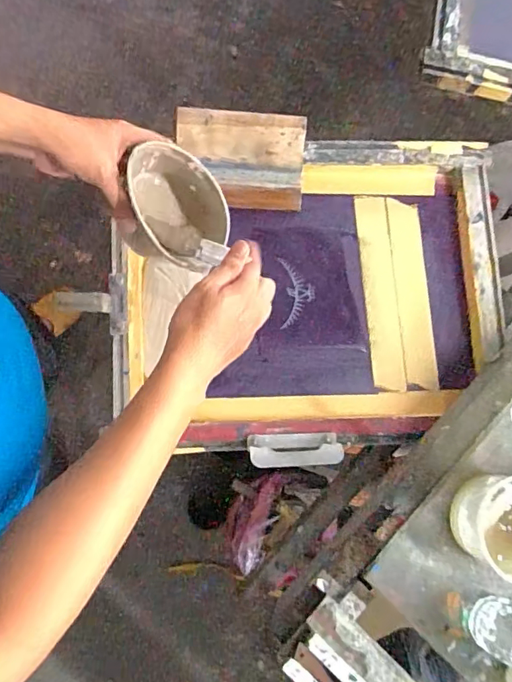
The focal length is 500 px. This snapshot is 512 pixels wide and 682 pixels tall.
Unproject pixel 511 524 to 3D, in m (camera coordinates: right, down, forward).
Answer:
(0.293, 0.212, 0.573)

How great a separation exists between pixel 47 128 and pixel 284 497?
884mm

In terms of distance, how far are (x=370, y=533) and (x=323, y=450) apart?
11.1 cm

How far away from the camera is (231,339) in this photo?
43.8 cm

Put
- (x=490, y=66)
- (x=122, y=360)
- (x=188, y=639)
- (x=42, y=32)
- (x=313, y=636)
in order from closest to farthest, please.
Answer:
(x=313, y=636) → (x=122, y=360) → (x=490, y=66) → (x=188, y=639) → (x=42, y=32)

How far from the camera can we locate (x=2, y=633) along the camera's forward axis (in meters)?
0.27

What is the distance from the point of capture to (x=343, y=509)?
25.55 inches

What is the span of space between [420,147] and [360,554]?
0.58 meters

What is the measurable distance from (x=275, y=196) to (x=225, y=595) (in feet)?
3.30

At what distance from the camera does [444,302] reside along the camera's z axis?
2.521 ft

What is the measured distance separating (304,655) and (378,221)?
0.58 m

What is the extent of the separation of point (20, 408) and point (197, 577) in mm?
1048

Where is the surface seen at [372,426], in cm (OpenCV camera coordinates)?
(15.4, 11.6, 66.8)

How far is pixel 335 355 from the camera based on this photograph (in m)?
0.72

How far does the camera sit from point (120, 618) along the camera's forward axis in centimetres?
119.5

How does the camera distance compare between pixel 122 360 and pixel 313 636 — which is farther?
pixel 122 360

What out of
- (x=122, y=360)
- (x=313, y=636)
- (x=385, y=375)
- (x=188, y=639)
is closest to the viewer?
(x=313, y=636)

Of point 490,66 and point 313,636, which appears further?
point 490,66

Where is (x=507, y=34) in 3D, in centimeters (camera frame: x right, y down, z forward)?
(40.2, -49.0, 87.4)

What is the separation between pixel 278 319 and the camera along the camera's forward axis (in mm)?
715

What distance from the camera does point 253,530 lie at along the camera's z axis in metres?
1.08

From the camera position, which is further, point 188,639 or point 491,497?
point 188,639

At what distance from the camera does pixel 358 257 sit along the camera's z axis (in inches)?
29.22
